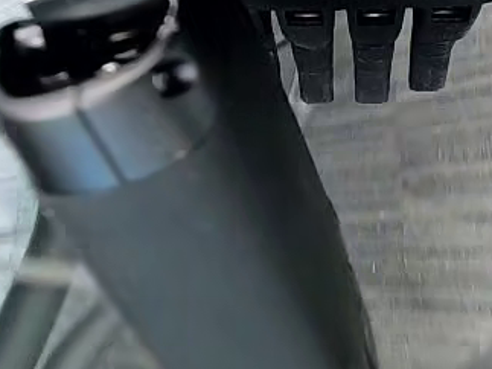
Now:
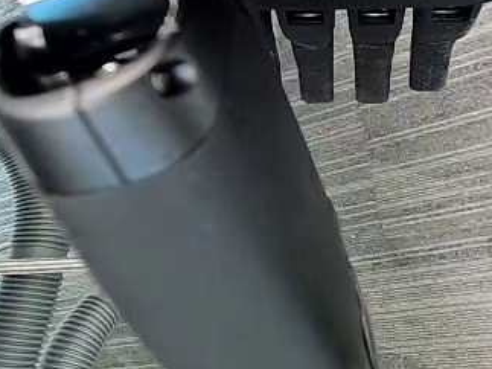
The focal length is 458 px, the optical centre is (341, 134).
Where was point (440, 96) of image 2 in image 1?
[483, 136]
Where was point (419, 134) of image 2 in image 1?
[456, 171]
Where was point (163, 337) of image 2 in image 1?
on the gripper
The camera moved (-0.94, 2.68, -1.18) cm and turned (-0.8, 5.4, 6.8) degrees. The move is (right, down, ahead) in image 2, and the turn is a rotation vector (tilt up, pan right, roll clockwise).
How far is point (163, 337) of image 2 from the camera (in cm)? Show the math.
Match in image 1: it moves with the camera, so can't triangulate
Depth by eye ≈ 6.7 cm
